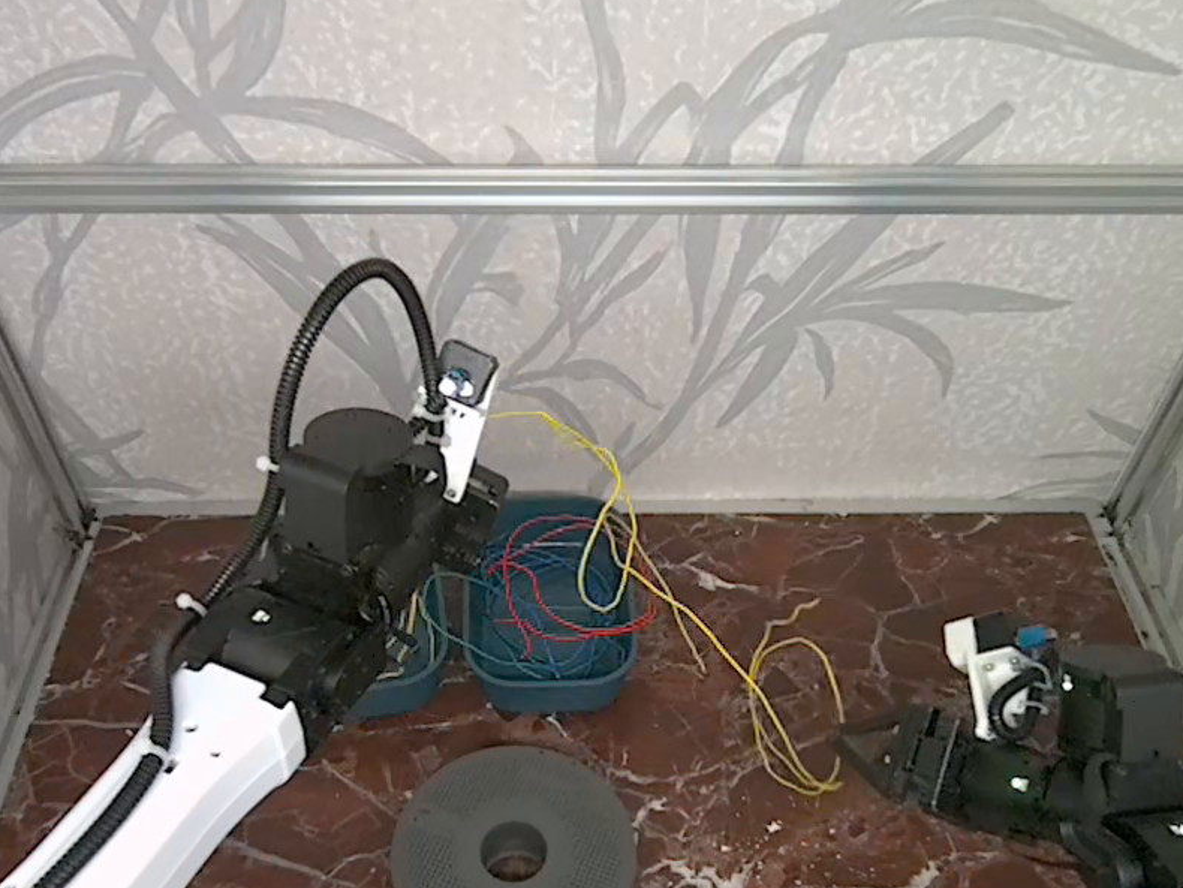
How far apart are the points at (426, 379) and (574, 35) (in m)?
0.438
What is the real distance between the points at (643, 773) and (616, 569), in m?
0.220
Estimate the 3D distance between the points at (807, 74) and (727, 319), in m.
0.246
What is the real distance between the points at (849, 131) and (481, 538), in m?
0.543
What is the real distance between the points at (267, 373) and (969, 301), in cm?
71.0
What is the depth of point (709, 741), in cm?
104.5
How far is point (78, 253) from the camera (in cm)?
102.9
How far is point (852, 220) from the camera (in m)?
1.024
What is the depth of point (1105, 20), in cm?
88.3
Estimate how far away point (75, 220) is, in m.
1.004
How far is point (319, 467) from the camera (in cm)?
54.8
